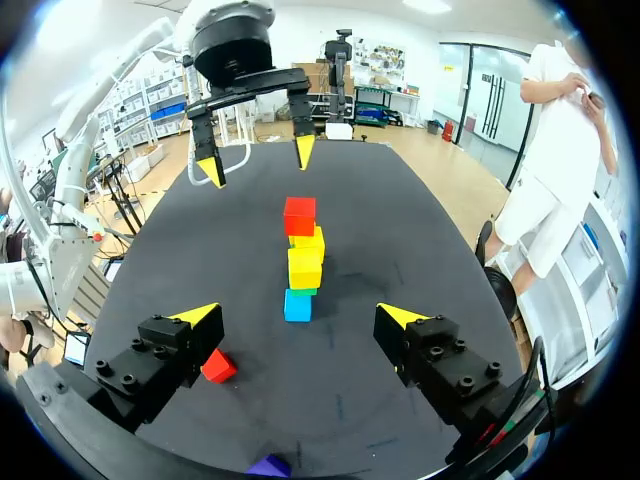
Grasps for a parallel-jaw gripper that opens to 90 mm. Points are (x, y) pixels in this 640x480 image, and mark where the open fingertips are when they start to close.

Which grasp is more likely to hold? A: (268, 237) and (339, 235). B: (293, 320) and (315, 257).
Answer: A

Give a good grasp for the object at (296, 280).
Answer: [[275, 240], [332, 238]]

